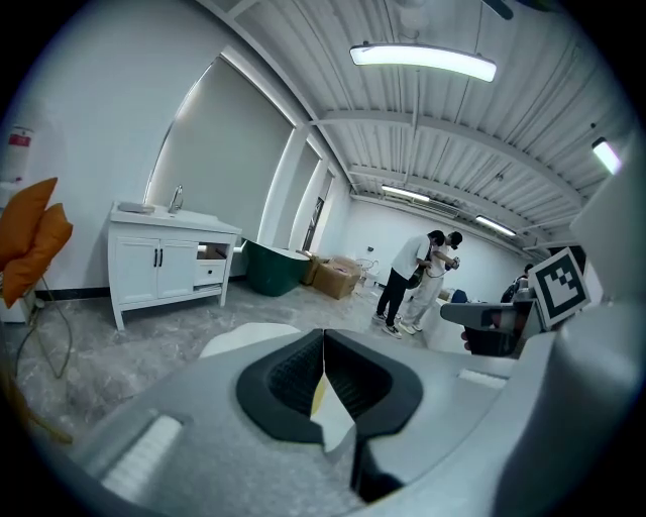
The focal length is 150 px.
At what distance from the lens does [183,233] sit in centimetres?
79.3

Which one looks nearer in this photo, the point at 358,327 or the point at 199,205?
the point at 199,205

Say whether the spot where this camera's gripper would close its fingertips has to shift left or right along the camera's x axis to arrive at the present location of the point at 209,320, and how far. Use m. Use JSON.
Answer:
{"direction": "left", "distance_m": 0.922}

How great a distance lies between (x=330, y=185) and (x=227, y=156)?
2.578m

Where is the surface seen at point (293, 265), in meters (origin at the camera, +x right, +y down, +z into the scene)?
(-0.340, 0.062, 1.793)

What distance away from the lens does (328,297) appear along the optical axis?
239.1 centimetres

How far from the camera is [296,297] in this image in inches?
79.32

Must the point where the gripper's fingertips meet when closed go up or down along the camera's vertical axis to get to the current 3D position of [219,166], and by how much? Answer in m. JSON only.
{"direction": "up", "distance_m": 1.000}

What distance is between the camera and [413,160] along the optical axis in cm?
215.8

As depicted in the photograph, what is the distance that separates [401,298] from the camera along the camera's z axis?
185.0cm

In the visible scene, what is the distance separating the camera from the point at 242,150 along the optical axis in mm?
1367

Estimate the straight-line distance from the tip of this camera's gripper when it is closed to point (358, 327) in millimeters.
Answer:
1842

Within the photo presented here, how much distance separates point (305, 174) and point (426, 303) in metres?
2.853

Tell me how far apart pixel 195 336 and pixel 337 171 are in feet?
12.025

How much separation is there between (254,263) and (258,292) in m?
0.412

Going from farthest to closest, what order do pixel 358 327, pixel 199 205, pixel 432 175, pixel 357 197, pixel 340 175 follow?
pixel 357 197 > pixel 340 175 > pixel 432 175 > pixel 358 327 > pixel 199 205

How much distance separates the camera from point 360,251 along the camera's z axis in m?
4.508

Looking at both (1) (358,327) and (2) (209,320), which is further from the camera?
(1) (358,327)

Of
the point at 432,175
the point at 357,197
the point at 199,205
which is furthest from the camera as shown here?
the point at 357,197

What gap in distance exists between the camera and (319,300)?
2173 mm

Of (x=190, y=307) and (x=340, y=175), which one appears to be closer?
(x=190, y=307)

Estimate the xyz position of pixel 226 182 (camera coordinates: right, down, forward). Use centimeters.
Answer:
(-101.2, -82.7, 137.5)

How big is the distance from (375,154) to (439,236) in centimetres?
190.8

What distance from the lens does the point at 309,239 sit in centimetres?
362.1

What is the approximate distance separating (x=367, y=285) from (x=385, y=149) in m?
3.162

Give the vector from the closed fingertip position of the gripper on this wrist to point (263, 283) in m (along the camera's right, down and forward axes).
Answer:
(-0.667, 0.213, 1.561)

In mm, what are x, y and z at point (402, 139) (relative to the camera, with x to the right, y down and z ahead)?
(1211, -1815, 1805)
